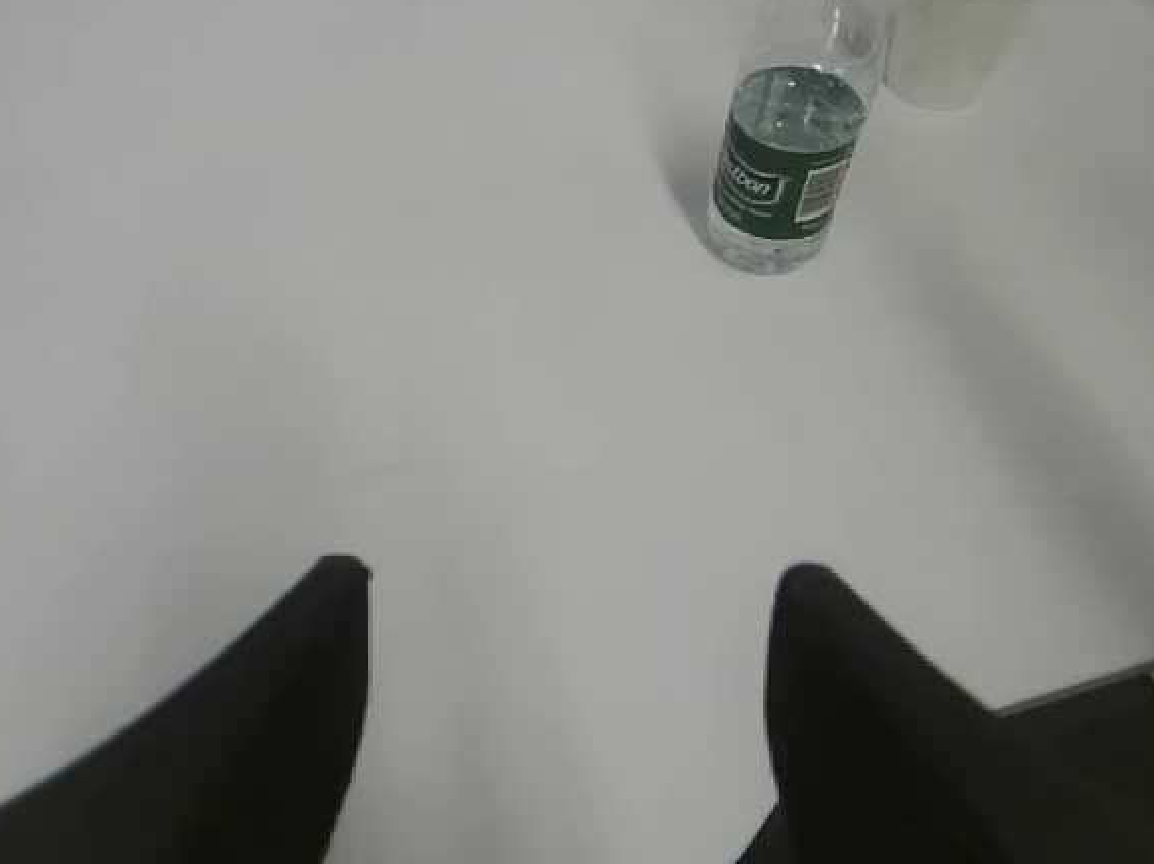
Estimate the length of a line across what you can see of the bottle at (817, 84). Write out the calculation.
Physical size ≈ 5.4 cm
Endpoints: (742, 58), (868, 102)
Apparent size = sqrt((868 - 742)^2 + (102 - 58)^2) = 133 px
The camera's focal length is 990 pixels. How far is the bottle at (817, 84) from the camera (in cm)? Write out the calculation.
Distance = focal length * physical size / apparent size = 990 * 5.4 / 133 = 40.2 cm
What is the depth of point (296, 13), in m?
0.603
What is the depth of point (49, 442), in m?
0.404
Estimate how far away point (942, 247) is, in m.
0.489
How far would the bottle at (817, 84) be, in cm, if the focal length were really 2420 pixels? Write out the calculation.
Distance = focal length * physical size / apparent size = 2420 * 5.4 / 133 = 98.3 cm
